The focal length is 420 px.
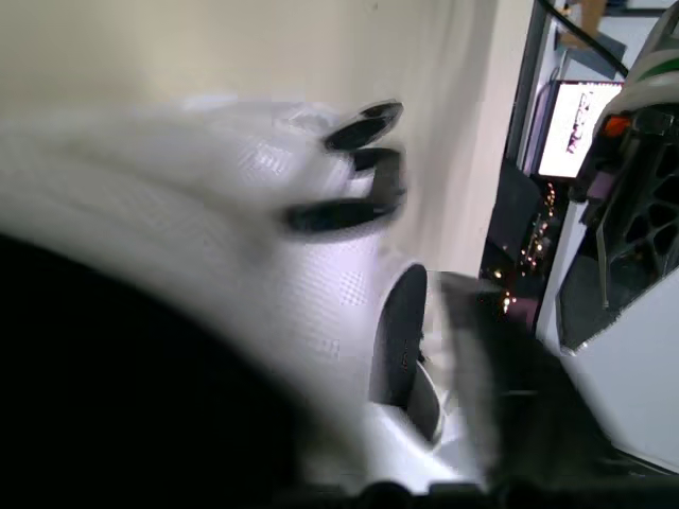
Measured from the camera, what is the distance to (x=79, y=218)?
0.258ft

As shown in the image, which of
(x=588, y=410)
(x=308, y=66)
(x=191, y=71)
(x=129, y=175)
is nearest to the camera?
(x=588, y=410)

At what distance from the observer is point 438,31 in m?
0.256

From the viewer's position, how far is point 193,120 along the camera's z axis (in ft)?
0.351

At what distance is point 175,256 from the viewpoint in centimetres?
8.5

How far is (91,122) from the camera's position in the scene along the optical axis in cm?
8.7

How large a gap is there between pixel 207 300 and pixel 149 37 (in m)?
0.074

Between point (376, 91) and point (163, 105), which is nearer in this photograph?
point (163, 105)

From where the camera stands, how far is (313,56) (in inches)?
6.57

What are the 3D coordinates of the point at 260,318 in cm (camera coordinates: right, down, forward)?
(-1.8, 1.4, 8.9)

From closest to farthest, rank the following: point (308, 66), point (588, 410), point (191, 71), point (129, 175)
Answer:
point (588, 410) → point (129, 175) → point (191, 71) → point (308, 66)

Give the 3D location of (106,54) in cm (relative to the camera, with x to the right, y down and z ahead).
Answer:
(-5.7, -4.8, 10.0)

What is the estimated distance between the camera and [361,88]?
185 mm

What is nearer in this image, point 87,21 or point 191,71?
point 87,21

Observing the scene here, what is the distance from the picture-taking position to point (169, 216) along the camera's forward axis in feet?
0.290

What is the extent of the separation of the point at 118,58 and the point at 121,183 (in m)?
0.039

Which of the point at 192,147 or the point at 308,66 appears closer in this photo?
the point at 192,147

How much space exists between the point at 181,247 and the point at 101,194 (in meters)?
0.019

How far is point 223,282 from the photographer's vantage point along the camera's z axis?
8.7 cm

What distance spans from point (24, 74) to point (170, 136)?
0.099 ft

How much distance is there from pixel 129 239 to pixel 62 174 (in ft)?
0.058

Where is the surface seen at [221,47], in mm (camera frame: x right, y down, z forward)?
(-37, -63, 126)
